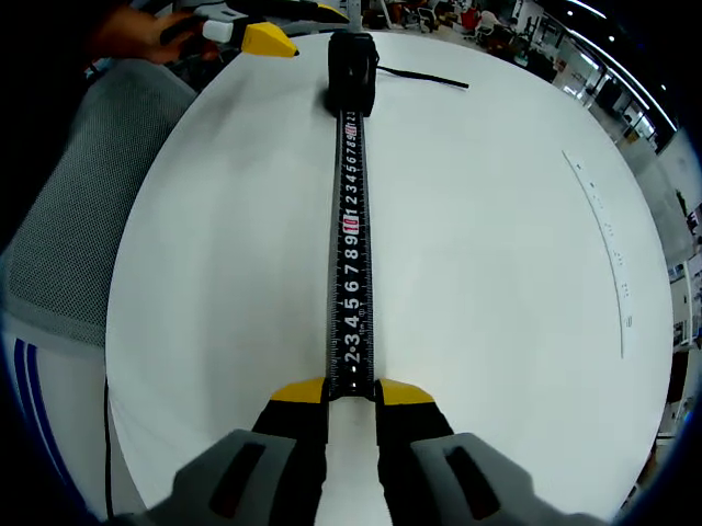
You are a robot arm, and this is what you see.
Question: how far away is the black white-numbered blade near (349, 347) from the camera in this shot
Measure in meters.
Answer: 0.114 m

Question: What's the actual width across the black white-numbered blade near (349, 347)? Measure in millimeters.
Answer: 22 mm

